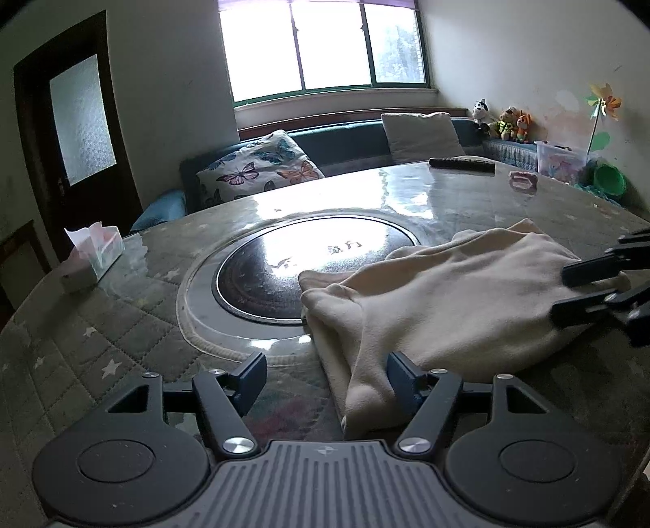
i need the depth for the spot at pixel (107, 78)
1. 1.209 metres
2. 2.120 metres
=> 1.
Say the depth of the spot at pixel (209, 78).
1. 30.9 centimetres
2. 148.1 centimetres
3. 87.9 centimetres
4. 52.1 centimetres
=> 2.
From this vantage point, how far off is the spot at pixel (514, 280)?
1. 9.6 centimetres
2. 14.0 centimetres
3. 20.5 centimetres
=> 3.
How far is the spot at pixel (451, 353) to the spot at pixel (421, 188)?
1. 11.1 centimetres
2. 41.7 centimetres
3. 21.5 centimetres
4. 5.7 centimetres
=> 2.
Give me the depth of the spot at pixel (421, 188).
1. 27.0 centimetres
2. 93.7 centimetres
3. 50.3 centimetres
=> 3.
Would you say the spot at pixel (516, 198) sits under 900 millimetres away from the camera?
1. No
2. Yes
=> 2.
